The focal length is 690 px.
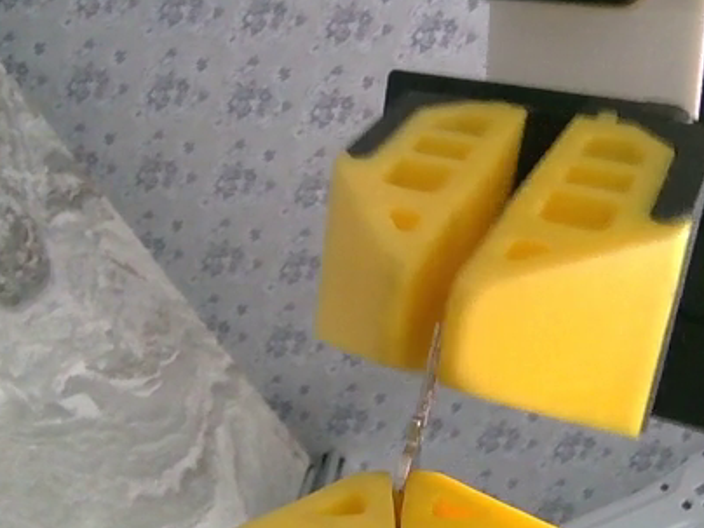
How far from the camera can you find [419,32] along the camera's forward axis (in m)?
0.625

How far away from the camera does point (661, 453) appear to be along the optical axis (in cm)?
70.6

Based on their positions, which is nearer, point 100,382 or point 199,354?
point 100,382

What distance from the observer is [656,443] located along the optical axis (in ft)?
2.310

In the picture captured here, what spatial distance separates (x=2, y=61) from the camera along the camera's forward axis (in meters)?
0.665

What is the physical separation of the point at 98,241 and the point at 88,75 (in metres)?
0.162

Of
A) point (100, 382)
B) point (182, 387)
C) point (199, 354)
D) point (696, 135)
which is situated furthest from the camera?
point (199, 354)

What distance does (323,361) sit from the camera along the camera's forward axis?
28.00 inches

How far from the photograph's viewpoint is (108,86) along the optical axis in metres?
0.661

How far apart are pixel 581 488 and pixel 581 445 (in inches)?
1.93

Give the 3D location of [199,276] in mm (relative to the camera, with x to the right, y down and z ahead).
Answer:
(-155, 12, 701)

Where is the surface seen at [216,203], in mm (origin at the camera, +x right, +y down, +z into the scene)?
(-133, -60, 680)

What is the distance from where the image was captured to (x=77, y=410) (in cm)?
48.4

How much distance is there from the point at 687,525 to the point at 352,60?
46.4 centimetres

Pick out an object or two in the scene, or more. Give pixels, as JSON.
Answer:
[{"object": "key", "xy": [422, 405]}]

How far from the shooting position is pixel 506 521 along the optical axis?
7.5 cm

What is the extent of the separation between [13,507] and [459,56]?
49.9cm

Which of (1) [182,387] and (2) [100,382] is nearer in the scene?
(2) [100,382]
